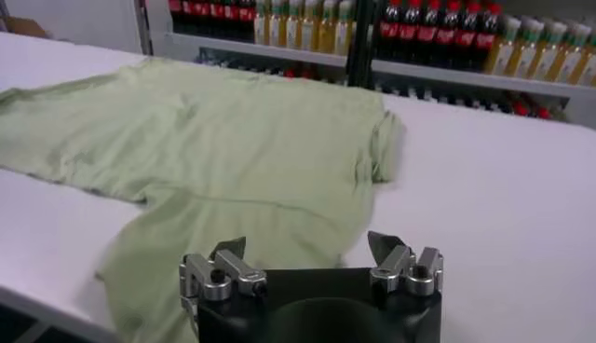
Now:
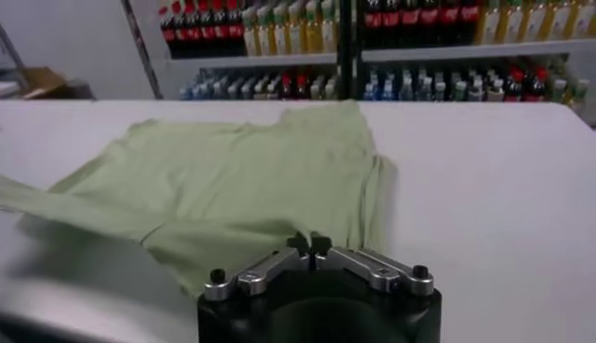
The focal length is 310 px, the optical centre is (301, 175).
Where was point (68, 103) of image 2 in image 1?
[46, 42]
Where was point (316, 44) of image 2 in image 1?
[327, 44]
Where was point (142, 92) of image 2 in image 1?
hidden
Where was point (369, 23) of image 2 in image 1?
[384, 32]
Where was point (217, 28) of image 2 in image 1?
[227, 8]
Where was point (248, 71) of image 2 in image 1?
[250, 61]
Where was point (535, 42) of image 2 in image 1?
[543, 81]
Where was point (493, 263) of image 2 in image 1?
[547, 271]
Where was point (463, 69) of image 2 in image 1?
[467, 98]
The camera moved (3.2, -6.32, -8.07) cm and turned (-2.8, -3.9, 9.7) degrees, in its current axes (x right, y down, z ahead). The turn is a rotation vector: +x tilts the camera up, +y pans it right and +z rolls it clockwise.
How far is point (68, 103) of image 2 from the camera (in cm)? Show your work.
Same point in image 1: (46, 42)
Lens distortion: small
Corrected for the turn = (46, 42) rotated by (2.8, 3.9, -9.7) degrees = (56, 73)
Disparity in y = 73 - 103 = -30 px
Pixels from centre = 73 - 175 = -102 px
Depth = (focal length × move down - pixels from centre × move ahead) / disparity = (310 × (-6.32) - (-102) × (-8.07)) / (-30) = (-1959.2 - 823.14) / (-30) = -2782.34 / (-30) = 92.7 cm
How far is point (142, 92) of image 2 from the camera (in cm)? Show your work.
Same point in image 1: hidden, so can't triangulate
Estimated depth ≈ 249.1 cm
